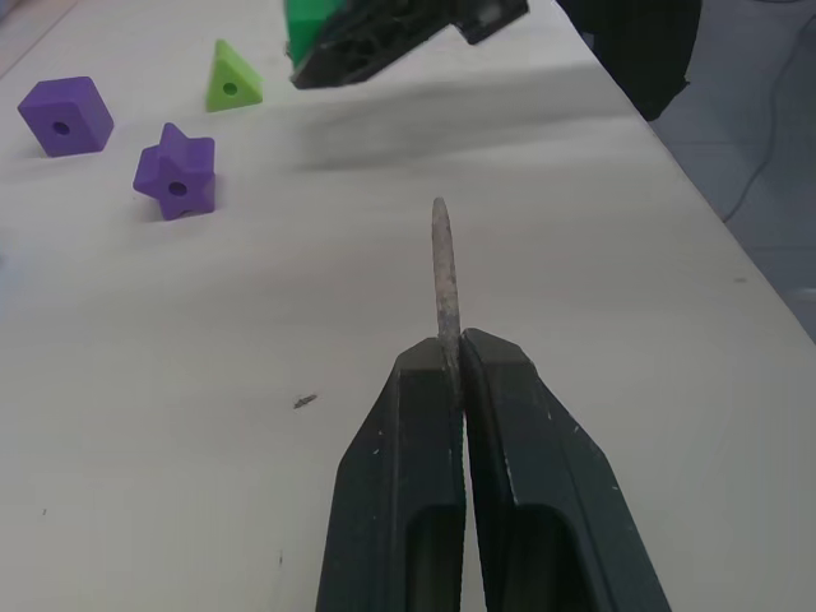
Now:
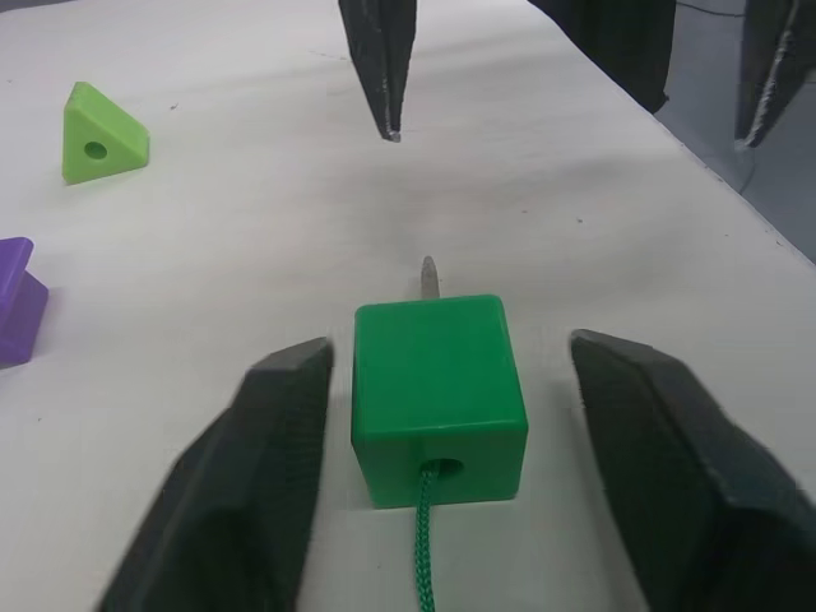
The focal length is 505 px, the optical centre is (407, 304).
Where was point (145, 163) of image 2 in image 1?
[261, 100]
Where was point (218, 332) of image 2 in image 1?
[329, 203]
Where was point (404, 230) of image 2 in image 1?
[443, 154]
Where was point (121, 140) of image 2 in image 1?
[249, 83]
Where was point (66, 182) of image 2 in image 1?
[207, 110]
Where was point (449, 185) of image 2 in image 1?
[474, 129]
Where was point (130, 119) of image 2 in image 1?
[250, 68]
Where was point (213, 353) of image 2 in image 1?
[327, 214]
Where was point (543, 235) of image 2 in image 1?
[531, 163]
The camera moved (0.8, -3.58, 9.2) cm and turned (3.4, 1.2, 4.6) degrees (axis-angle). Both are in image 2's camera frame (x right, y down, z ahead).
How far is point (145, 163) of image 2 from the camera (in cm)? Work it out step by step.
Match in image 1: (261, 100)
Lens distortion: small
Corrected for the turn = (261, 100) rotated by (-3.4, -1.2, -4.6) degrees = (238, 145)
Shift in x = 238 − 145 = 93 px
Pixels from centre = 238 − 407 = -169 px
Depth = (focal length × move right − pixels from centre × move ahead) ÷ shift = (505 × 0.8 − (-169) × 9.2) ÷ 93 = (404 − (-1554.8)) ÷ 93 = 1958.8 ÷ 93 = 21.1 cm
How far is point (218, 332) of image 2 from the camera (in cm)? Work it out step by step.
Match in image 1: (329, 203)
Lens distortion: small
Corrected for the turn = (329, 203) rotated by (-3.4, -1.2, -4.6) degrees = (312, 240)
Shift in x = 312 − 218 = 94 px
Pixels from centre = 312 − 407 = -95 px
Depth = (focal length × move right − pixels from centre × move ahead) ÷ shift = (505 × 0.8 − (-95) × 9.2) ÷ 94 = (404 − (-874)) ÷ 94 = 1278 ÷ 94 = 13.6 cm
